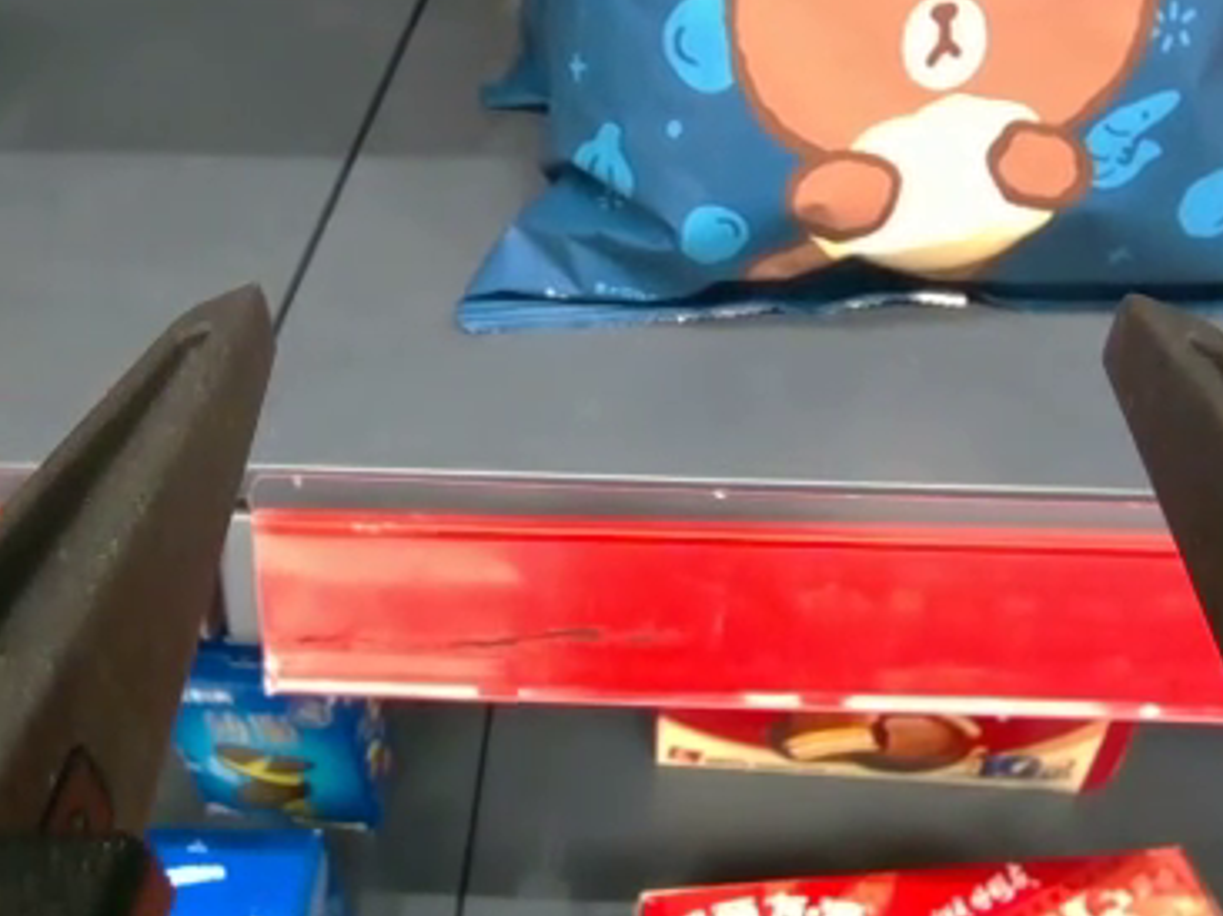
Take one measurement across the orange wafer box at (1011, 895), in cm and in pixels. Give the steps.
Physical span ~ 25.2 cm
Endpoints: (643, 895), (1211, 895)
Apparent span = 1211 - 643 = 568 px
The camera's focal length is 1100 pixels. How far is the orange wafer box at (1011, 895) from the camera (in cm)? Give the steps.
Distance from the camera = focal length * physical span / apparent span = 1100 * 25.2 / 568 = 48.8 cm
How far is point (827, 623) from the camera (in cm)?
23.7
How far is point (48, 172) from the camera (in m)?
0.335
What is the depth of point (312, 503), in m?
0.234
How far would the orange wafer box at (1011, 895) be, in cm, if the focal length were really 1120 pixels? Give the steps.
Distance from the camera = focal length * physical span / apparent span = 1120 * 25.2 / 568 = 49.7 cm
